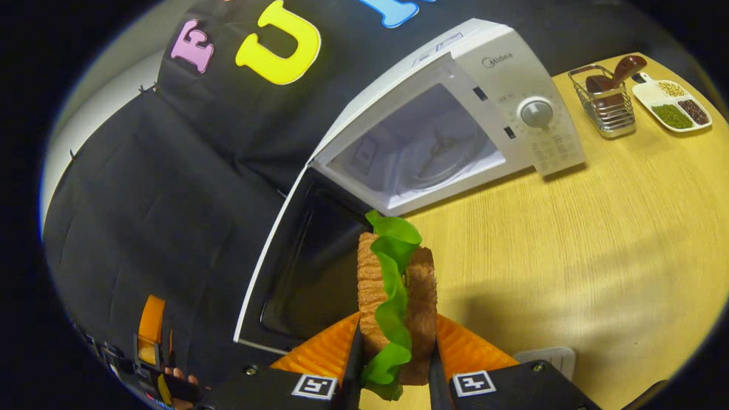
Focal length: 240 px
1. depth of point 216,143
909 mm
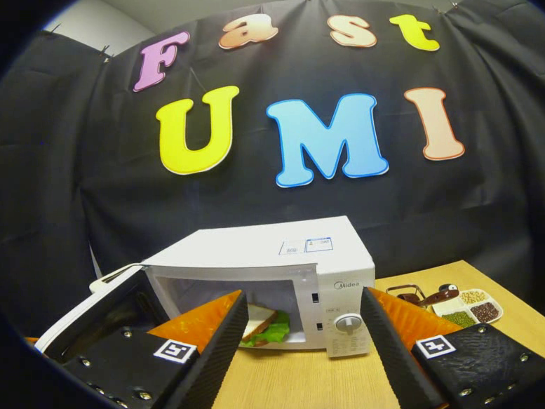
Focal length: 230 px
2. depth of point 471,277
413 mm
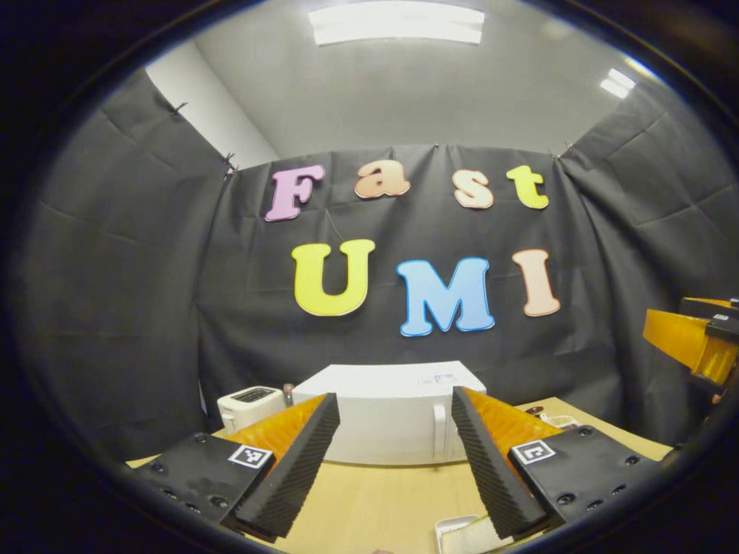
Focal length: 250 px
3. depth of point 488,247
922 mm
